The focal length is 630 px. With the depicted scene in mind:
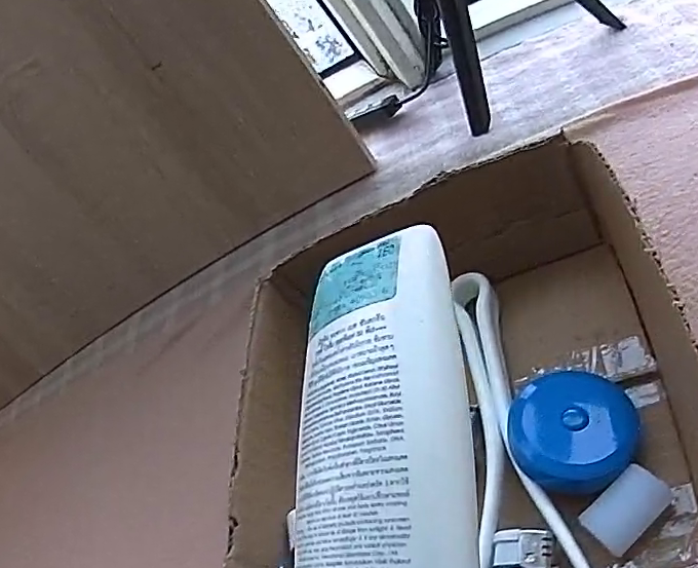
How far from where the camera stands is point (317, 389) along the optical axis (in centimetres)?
14.2

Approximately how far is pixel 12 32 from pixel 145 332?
0.872 ft

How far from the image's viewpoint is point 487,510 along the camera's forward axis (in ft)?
0.70

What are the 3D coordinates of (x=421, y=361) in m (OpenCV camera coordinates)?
(0.015, 0.016, 0.131)

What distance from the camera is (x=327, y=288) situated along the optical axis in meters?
0.16

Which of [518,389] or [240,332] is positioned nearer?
[518,389]

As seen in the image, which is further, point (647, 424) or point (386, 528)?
point (647, 424)

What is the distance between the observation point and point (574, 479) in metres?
0.20

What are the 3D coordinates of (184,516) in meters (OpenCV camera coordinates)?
(-0.096, 0.128, 0.335)

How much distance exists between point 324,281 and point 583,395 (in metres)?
0.12

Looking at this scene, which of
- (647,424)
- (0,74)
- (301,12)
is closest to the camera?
(647,424)

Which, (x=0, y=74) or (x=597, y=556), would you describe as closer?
(x=597, y=556)

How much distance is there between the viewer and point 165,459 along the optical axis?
37.5cm

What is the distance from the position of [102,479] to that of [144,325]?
0.464 ft

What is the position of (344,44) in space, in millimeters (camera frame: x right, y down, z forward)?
(-7, -216, 541)

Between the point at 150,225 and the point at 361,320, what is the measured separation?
15.03 inches

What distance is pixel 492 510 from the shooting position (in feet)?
0.70

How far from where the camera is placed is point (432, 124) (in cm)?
45.4

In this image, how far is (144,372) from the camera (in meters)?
0.46

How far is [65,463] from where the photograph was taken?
45.2cm

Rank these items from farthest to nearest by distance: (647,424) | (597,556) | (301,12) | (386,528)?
(301,12), (647,424), (597,556), (386,528)

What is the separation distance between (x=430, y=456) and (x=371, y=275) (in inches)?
1.81

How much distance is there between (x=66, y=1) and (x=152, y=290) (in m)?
0.25
